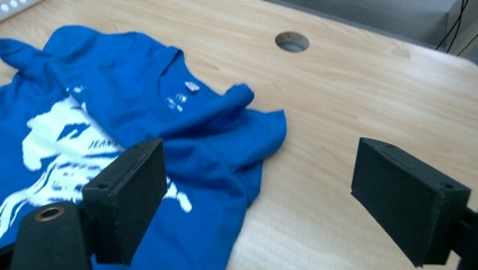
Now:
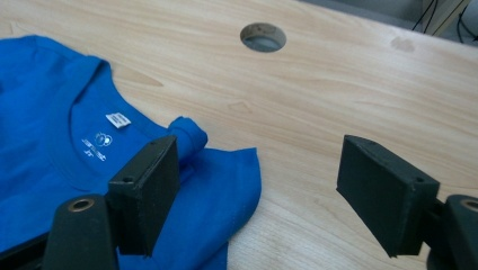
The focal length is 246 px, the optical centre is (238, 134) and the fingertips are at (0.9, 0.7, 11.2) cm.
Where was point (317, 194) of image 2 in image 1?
[324, 143]
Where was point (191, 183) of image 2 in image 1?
[238, 128]
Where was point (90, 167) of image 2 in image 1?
[172, 114]
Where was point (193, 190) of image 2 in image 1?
[239, 132]
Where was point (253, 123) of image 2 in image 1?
[281, 97]
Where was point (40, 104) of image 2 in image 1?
[138, 74]
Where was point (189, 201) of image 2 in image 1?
[238, 137]
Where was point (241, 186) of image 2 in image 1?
[271, 133]
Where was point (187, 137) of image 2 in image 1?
[242, 93]
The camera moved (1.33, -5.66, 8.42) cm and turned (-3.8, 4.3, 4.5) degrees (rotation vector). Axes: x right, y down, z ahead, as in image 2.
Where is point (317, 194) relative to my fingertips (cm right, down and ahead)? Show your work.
Same point in image 1: (324, 143)
Lens distortion: small
Corrected for the turn = (324, 143) rotated by (3.8, -4.3, -4.5) degrees = (304, 121)
Parallax in y = 121 - 194 = -73 px
Pixels from centre = 121 - 134 = -13 px
Depth = (focal length * move down - pixels from centre * move ahead) / parallax = (246 * (-5.66) - (-13) * 8.42) / (-73) = (-1392.36 - (-109.46)) / (-73) = -1282.9 / (-73) = 17.6 cm
Right of the camera = (x - centre x) * depth / focal length = (317 - 238) * 17.6 / 246 = 5.7 cm
Down from the camera = (y - centre y) * depth / focal length = (194 - 134) * 17.6 / 246 = 4.3 cm
Offset = (right, down, depth) - fingertips = (5.7, 4.3, 17.6) - (0.9, 0.7, 11.2) = (4.8, 3.6, 6.4) cm
Would closing now pinch that exact spot? no
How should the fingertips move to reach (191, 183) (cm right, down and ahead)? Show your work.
Same point in image 1: (238, 128)
Lens distortion: small
Corrected for the turn = (238, 128) rotated by (3.8, -4.3, -4.5) degrees = (218, 112)
Parallax in y = 112 - 183 = -71 px
Pixels from centre = 112 - 134 = -22 px
Depth = (focal length * move down - pixels from centre * move ahead) / parallax = (246 * (-5.66) - (-22) * 8.42) / (-71) = (-1392.36 - (-185.24)) / (-71) = -1207.12 / (-71) = 17.0 cm
Right of the camera = (x - centre x) * depth / focal length = (191 - 238) * 17.0 / 246 = -3.2 cm
Down from the camera = (y - centre y) * depth / focal length = (183 - 134) * 17.0 / 246 = 3.4 cm
Offset = (right, down, depth) - fingertips = (-3.2, 3.4, 17.0) - (0.9, 0.7, 11.2) = (-4.1, 2.7, 5.8) cm
Would closing now pinch that exact spot? no
